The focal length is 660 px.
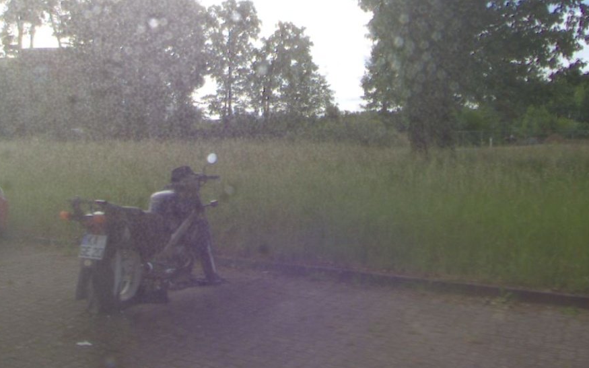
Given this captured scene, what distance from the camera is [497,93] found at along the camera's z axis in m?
29.4

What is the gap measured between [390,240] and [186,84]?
160 feet

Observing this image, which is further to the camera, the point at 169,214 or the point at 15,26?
the point at 15,26

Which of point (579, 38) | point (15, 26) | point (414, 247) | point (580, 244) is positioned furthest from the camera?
point (15, 26)

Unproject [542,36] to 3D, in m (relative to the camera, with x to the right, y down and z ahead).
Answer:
(10.10, -5.91, 28.45)

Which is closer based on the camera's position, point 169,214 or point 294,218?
point 169,214

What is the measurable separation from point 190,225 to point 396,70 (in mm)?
24783

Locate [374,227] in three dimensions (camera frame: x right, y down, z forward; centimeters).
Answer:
(86, 45, 761)

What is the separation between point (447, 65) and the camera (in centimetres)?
2120

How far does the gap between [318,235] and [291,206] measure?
0.56 m

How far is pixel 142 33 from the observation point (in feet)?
200

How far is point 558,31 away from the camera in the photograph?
3147 centimetres

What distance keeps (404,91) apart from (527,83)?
6233 mm

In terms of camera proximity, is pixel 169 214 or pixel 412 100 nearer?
pixel 169 214

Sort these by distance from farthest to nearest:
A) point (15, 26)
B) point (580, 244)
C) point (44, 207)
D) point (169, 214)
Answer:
point (15, 26) > point (44, 207) > point (580, 244) > point (169, 214)

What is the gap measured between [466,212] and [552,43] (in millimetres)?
25745

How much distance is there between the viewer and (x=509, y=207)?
7731 mm

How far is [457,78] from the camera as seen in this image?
21.6 metres

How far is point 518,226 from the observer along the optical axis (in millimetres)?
7454

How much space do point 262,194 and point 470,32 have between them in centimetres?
1475

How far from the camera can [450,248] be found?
7316 millimetres

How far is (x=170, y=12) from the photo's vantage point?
52.0 m

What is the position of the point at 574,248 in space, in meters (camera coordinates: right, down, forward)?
(2.66, 0.57, 6.86)
